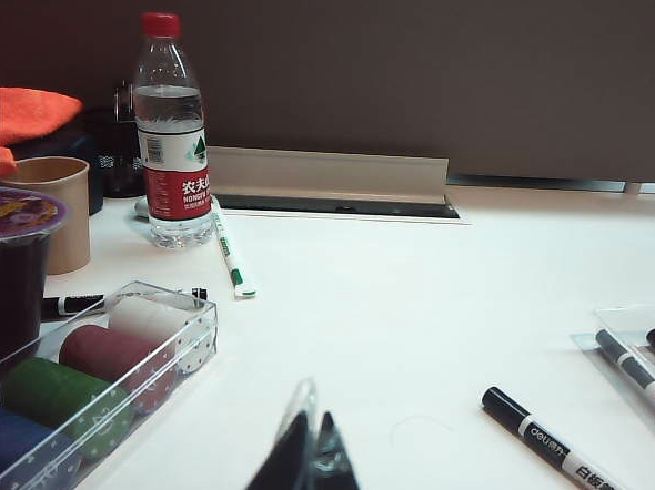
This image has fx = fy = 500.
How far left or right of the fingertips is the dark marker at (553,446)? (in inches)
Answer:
4.8 inches to the right
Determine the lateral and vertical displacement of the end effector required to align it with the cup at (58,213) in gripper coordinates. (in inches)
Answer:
7.4 inches to the left, then 2.7 inches down
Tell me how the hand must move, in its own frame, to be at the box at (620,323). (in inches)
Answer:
9.5 inches to the right, then 8.6 inches down, then 11.8 inches forward
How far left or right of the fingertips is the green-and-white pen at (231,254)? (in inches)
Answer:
5.0 inches to the left
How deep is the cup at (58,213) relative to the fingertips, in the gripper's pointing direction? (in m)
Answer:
approximately 0.225 metres
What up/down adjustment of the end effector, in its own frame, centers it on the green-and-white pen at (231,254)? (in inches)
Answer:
7.5 inches down
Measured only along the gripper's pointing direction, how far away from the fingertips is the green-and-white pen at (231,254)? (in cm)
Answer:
approximately 37.2 centimetres
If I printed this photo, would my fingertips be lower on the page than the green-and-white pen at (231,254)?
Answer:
yes
